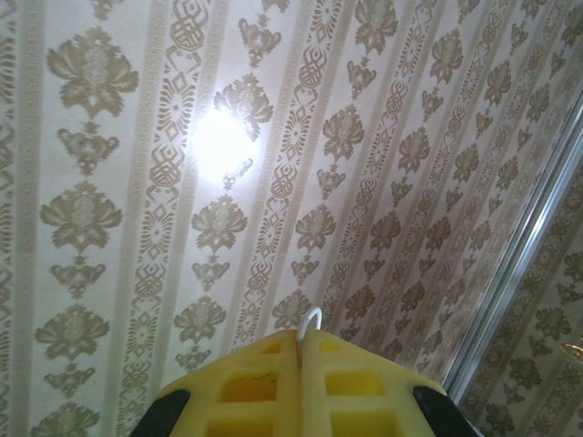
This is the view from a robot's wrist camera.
Next, the distance between the spot at pixel (291, 327) and the spot at pixel (105, 91). Report lengths in millimeters. Return JSON.
Answer: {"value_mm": 403}
Tell me the distance from the viewpoint to the spot at pixel (291, 20). Report lengths in millimeters. Return JSON.
Answer: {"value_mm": 370}
So how far away from us is the spot at pixel (291, 327) in this picture? Report lengths in millimeters. Return JSON.
Answer: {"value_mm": 550}
